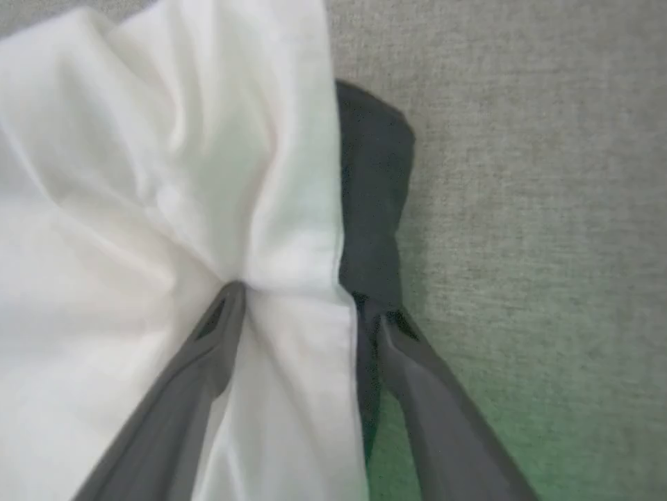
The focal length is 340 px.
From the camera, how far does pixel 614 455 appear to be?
0.081 m

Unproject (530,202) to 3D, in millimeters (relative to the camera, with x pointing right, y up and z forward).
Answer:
(51, 12, 92)

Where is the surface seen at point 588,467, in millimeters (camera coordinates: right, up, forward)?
(59, -50, 81)

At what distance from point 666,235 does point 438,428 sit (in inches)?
2.85

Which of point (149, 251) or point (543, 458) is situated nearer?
point (543, 458)

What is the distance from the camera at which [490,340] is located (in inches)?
3.50

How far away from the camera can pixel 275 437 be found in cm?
9.5

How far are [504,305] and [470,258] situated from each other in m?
0.014

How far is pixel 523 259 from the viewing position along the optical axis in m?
0.090

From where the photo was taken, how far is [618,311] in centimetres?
8.4

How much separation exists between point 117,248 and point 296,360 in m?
0.067

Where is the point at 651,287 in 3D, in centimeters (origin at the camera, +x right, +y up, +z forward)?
(7.5, -0.9, 8.4)

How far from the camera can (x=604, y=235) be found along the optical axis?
8.7 centimetres

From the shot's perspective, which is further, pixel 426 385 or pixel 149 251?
pixel 149 251

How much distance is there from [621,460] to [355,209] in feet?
0.282

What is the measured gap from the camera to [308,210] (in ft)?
0.302

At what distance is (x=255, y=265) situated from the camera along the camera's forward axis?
0.325 feet

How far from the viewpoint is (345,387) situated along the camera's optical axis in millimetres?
92

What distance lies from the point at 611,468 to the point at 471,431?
0.153 ft
